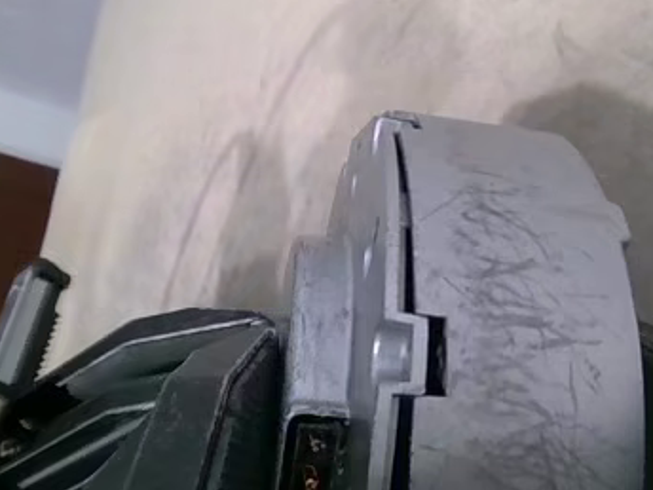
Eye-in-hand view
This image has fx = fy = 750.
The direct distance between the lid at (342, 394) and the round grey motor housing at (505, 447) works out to 2.0 centimeters.
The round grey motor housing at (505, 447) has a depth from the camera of 7.5 centimeters.
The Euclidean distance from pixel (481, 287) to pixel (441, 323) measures 0.7 centimeters.
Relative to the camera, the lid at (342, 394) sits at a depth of 8.6 centimeters.
